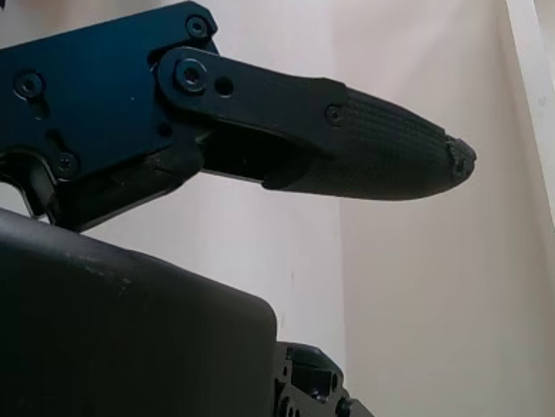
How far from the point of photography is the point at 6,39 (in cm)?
22.0

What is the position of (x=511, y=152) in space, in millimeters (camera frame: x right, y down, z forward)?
(280, -69, 695)

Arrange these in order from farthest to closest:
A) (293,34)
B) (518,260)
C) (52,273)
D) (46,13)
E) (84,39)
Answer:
(518,260) > (293,34) > (46,13) > (84,39) > (52,273)

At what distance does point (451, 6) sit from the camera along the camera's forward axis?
76.7 cm

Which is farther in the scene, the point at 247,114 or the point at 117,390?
the point at 247,114

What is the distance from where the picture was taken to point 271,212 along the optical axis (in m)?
0.465

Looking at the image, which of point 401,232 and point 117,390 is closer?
point 117,390

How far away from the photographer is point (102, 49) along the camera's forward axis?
0.086 m

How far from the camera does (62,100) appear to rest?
8.2cm

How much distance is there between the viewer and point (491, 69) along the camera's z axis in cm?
72.8

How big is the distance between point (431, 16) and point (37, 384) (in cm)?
80.2

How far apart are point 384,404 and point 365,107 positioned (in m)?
0.626

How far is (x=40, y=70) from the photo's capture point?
81mm

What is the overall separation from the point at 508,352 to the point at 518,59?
0.319m

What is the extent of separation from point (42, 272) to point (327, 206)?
54.8 centimetres

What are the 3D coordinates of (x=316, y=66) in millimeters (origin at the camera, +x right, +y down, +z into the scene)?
(42, -158, 620)

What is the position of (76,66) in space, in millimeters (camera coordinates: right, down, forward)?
(-31, -22, 83)

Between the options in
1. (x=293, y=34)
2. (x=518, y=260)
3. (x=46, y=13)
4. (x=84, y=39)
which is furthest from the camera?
(x=518, y=260)

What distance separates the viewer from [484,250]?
676mm

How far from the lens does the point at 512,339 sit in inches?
25.31

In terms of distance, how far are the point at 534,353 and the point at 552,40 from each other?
39.3cm

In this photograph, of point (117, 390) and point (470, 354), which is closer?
point (117, 390)

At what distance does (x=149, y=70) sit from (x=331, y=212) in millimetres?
534
